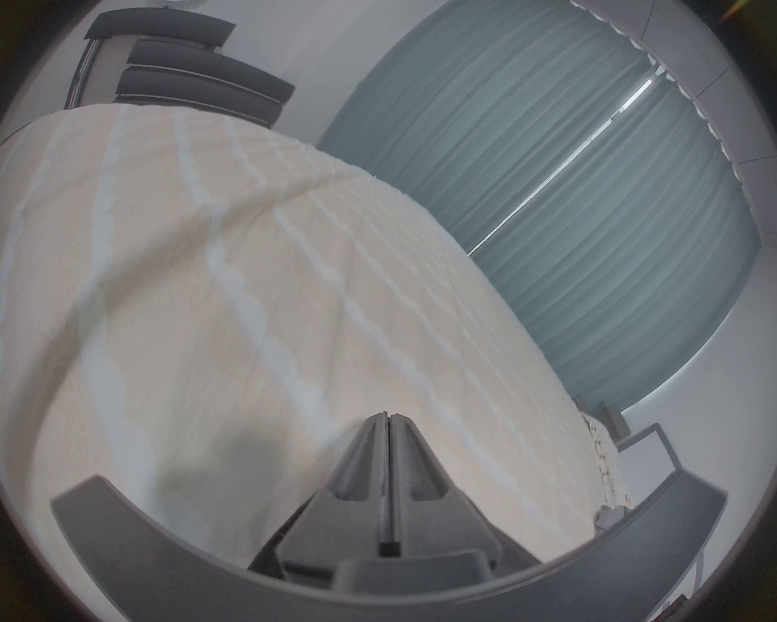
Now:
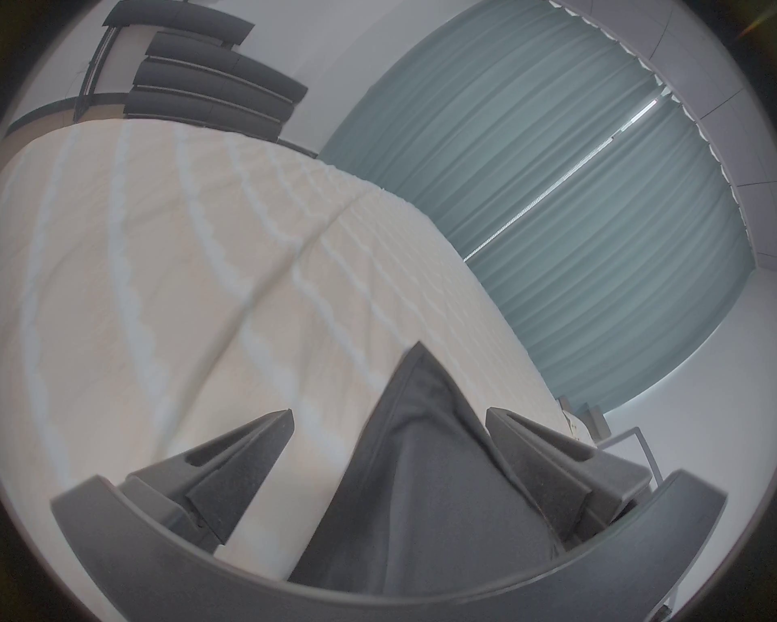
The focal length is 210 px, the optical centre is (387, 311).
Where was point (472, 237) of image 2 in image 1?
[476, 230]
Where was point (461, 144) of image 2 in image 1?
[458, 133]
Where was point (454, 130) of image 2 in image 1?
[449, 119]
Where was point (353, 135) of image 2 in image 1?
[345, 132]
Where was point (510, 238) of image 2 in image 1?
[515, 229]
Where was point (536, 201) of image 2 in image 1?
[541, 189]
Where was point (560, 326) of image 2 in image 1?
[573, 321]
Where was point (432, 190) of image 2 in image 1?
[430, 182]
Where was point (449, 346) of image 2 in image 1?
[465, 355]
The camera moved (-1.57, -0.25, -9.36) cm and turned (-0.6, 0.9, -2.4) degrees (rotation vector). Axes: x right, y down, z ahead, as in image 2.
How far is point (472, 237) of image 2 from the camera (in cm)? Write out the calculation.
In image 1: (476, 230)
Lens distortion: small
Corrected for the turn = (476, 230) rotated by (0.6, -0.9, 2.4) degrees = (476, 232)
Shift in y = 232 − 237 = -5 px, too small to triangulate
Depth ≈ 133.6 cm
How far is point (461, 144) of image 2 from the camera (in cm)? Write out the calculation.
In image 1: (458, 133)
Lens distortion: too large to triangulate
Depth ≈ 118.9 cm
